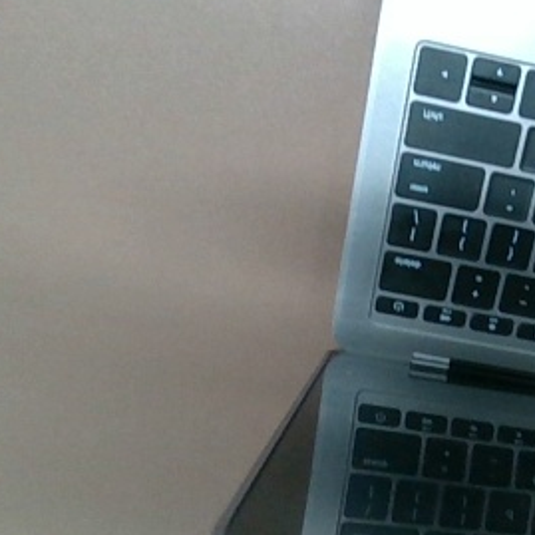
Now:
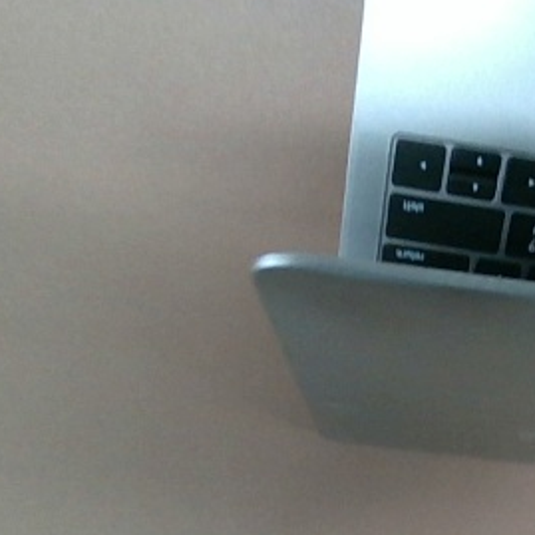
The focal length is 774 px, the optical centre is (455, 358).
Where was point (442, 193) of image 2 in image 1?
[462, 104]
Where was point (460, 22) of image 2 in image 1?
out of view
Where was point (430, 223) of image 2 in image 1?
[448, 132]
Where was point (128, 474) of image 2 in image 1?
[131, 385]
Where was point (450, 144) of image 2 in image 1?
[472, 54]
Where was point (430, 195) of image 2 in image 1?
[450, 105]
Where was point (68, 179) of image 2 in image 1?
[95, 73]
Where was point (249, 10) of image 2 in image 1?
out of view
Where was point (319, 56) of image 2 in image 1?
out of view
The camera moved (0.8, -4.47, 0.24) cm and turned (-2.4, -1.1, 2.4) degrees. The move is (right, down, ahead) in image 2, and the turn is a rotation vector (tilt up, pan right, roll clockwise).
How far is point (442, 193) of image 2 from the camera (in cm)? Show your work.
Same point in image 1: (462, 104)
Lens distortion: small
Without the rotation = (462, 104) rotated by (2.4, 1.1, -2.4) degrees = (466, 67)
Parallax in y = 67 − 193 = -126 px
Pixels from centre = 67 − 358 = -291 px
Depth = (focal length × move down − pixels from centre × move ahead) / parallax = (774 × (-4.47) − (-291) × 0.24) / (-126) = (-3459.78 − (-69.84)) / (-126) = -3389.94 / (-126) = 26.9 cm
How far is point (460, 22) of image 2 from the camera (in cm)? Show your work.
Same point in image 1: out of view, so can't triangulate
Depth by eye ≈ 24.4 cm
